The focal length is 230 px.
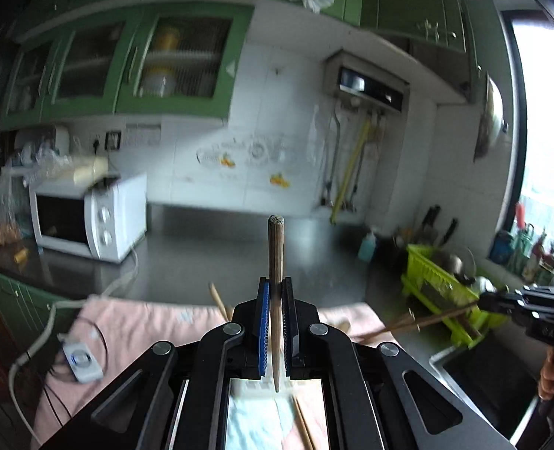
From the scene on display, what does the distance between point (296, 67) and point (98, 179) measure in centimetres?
91.1

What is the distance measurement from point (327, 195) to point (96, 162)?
3.423ft

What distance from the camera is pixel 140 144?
0.814m

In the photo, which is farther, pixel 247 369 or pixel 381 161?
pixel 381 161

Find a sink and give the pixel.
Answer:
(490,379)

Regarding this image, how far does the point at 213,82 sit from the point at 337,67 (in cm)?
51.8

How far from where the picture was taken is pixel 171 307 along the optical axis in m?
0.492

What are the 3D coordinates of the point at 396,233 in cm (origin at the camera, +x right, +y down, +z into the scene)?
(61.3, 4.4, 105.7)

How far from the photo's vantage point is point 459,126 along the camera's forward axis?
0.772 m

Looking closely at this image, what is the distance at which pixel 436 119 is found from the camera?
901 mm

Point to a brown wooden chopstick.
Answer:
(276,253)

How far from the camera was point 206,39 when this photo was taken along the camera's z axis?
1.705 ft

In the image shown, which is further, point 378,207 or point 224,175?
point 378,207

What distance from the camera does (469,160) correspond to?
74.4cm

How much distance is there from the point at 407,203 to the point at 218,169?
931mm

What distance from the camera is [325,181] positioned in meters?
1.065

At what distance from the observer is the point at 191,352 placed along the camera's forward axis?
73mm

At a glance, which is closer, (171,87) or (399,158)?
(171,87)

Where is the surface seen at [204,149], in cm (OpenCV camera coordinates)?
(-30.7, -32.0, 89.9)
